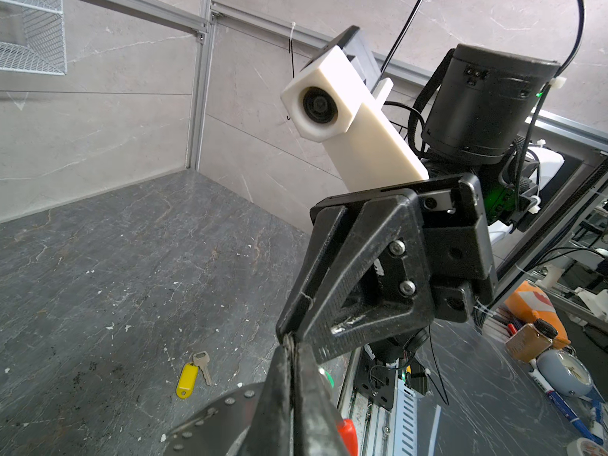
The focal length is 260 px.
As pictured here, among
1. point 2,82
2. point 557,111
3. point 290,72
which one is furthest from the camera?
point 290,72

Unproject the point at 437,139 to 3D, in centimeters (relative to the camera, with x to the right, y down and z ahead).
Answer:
(9.4, -5.9, 18.2)

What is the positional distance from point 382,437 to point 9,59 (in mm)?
788

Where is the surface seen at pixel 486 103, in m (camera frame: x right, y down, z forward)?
(0.111, -0.072, 0.158)

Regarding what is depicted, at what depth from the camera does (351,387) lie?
46.7cm

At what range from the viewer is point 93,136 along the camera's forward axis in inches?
23.24

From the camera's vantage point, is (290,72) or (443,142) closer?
(443,142)

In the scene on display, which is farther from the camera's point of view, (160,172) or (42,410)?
(160,172)

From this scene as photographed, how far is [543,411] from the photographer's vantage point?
0.572 meters

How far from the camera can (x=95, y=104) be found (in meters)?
0.564

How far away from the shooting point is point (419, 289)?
0.138 metres

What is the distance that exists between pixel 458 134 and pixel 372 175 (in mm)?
69

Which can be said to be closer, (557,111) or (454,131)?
(454,131)

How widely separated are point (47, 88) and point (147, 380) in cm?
55.5

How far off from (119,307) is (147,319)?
51 millimetres

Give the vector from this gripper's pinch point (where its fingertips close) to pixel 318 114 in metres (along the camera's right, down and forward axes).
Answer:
(0.012, -0.101, 0.032)

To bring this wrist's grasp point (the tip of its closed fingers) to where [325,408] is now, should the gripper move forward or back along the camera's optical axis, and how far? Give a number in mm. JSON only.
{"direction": "back", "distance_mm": 29}

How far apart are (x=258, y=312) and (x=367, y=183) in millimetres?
426

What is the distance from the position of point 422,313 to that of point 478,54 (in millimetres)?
146

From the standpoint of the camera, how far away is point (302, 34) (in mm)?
634

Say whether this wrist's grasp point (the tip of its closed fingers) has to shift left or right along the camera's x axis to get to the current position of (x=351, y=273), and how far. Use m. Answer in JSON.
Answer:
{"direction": "right", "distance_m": 0.026}

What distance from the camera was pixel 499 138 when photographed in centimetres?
16.7

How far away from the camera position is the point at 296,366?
84 millimetres

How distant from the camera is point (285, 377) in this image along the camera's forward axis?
0.078m

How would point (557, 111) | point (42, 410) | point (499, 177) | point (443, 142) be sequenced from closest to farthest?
point (443, 142), point (499, 177), point (42, 410), point (557, 111)

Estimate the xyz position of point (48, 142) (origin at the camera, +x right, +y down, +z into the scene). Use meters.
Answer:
(-0.545, -0.170, 0.511)

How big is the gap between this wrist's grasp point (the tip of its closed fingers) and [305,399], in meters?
0.027
